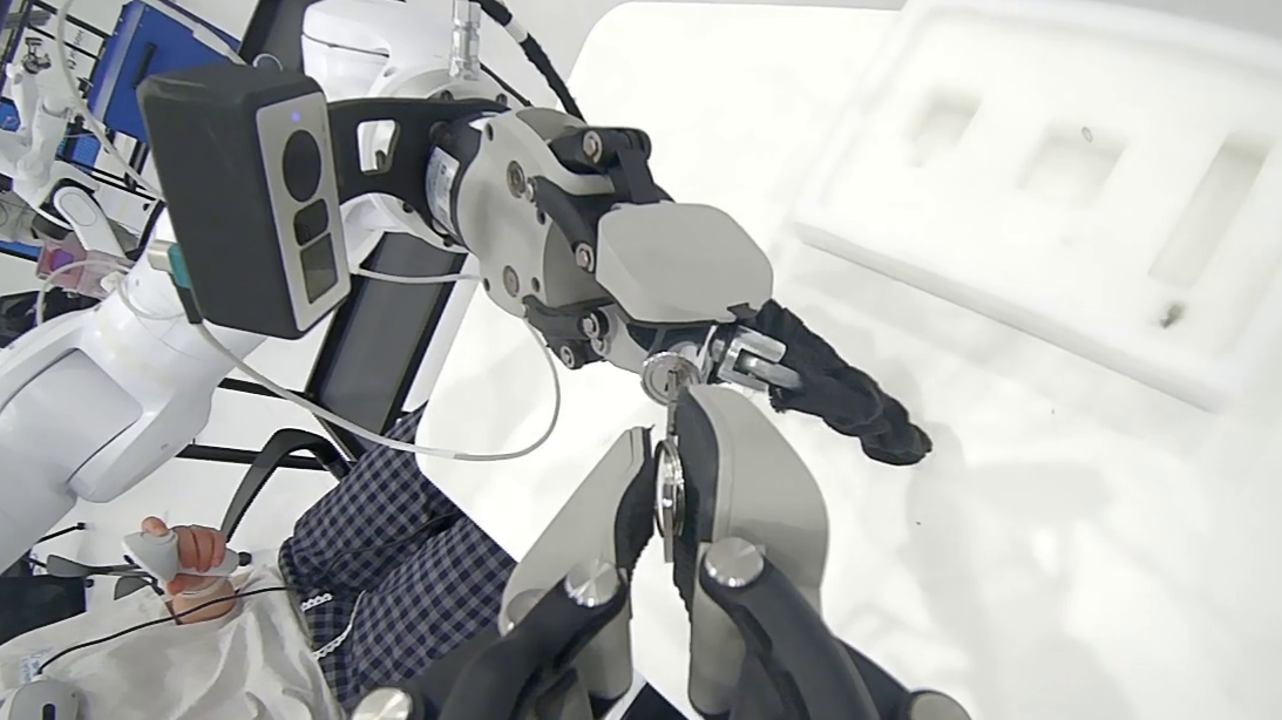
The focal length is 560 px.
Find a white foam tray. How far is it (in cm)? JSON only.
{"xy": [1124, 185], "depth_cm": 33.4}
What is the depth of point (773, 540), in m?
0.096
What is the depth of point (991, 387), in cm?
38.3
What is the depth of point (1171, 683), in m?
0.310
